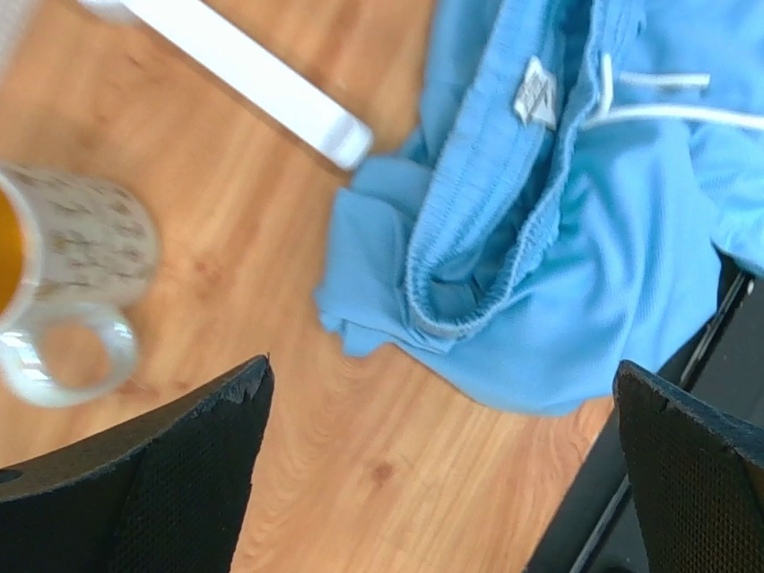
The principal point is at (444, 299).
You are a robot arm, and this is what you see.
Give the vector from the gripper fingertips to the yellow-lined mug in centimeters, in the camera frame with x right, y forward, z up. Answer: (-18.1, 9.9, 5.2)
